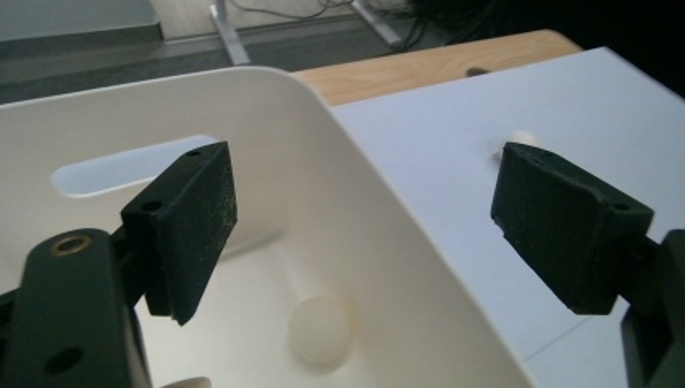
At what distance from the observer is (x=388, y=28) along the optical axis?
1.91 meters

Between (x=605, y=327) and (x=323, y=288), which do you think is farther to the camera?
(x=605, y=327)

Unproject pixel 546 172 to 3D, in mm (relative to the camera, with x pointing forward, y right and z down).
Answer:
(85, 50, -5)

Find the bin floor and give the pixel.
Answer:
[267, 283]

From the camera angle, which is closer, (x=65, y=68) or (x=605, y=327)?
(x=605, y=327)

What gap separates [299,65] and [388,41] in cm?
52.3

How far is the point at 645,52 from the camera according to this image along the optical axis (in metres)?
1.10

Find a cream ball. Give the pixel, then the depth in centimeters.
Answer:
[320, 330], 24.6 centimeters

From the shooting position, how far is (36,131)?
154 mm

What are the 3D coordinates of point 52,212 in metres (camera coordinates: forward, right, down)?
(0.183, -0.153, 0.010)

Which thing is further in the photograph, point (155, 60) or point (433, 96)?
point (155, 60)

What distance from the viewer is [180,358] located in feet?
0.76

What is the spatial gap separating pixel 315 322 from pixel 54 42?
1808 mm

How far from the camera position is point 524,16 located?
144.9 centimetres

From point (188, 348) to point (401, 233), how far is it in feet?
0.58

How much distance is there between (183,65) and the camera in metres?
1.51

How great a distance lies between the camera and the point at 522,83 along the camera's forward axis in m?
0.49

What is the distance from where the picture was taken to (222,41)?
1.64 meters
